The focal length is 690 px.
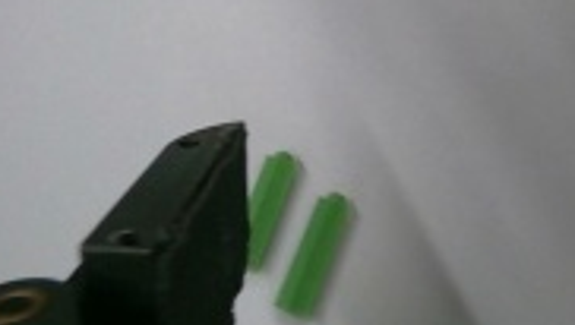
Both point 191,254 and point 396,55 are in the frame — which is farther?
point 396,55

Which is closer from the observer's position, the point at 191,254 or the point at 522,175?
the point at 191,254

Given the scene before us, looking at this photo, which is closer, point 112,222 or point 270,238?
point 112,222

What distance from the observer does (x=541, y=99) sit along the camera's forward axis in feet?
0.480

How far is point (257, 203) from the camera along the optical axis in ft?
0.504

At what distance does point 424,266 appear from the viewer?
141 millimetres

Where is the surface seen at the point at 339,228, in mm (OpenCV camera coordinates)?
(12, 14, 147)

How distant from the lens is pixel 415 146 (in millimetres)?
150

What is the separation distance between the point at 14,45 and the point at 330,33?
8.2cm

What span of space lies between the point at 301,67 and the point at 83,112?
0.054m

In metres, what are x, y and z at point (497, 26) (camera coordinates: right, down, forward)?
(0.049, -0.032, 0.154)

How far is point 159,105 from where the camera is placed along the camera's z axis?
0.552 feet

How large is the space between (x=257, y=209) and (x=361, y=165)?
0.081 feet

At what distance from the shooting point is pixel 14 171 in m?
0.172

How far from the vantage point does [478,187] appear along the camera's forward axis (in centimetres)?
14.3

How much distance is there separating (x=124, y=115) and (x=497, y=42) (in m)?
0.090

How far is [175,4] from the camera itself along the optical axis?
6.98 inches

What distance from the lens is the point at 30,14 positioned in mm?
187

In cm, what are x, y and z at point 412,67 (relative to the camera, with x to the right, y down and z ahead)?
(2.9, -2.2, 15.6)

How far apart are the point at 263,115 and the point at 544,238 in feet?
0.224
